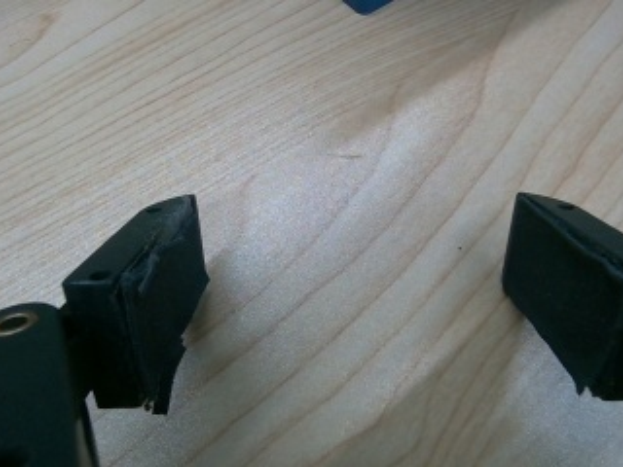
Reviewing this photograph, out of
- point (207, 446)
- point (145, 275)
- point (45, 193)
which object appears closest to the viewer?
point (145, 275)

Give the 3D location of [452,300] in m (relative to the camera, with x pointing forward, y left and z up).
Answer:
(0.102, -0.034, -0.016)

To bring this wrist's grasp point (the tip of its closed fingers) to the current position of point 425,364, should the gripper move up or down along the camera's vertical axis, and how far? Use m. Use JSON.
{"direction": "down", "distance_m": 0.028}

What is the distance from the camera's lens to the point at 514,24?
14.1cm

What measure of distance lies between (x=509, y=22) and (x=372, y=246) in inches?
3.85

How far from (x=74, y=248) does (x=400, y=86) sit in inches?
4.04

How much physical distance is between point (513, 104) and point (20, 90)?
15.0 centimetres

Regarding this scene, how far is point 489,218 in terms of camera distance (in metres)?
0.111

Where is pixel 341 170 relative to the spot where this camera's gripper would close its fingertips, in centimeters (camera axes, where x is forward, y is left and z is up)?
(0.7, 0.6, 2.0)

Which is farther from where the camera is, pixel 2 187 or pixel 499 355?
pixel 2 187

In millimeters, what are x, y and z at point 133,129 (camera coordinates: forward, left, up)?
(124, 51, 30)

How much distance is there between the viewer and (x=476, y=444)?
0.289 ft

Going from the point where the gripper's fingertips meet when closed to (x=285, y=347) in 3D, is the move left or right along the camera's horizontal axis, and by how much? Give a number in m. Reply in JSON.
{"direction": "left", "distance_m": 0.020}

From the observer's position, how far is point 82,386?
0.063 m

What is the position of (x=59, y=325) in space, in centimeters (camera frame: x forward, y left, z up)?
(6.3, 3.7, -1.4)

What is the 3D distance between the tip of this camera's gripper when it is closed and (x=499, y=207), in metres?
0.038

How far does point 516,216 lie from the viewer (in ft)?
0.283

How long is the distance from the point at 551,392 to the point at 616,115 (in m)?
0.088

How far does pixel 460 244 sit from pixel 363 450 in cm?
5.5

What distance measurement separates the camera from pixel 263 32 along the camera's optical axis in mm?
140

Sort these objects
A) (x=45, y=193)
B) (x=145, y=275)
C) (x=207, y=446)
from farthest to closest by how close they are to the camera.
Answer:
1. (x=45, y=193)
2. (x=207, y=446)
3. (x=145, y=275)

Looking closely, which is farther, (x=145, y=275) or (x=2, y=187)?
(x=2, y=187)

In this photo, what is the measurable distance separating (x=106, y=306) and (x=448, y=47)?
0.128 meters

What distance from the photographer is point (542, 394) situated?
92 mm

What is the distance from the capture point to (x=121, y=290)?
65 millimetres

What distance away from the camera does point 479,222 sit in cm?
11.1

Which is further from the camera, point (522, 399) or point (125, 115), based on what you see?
point (125, 115)
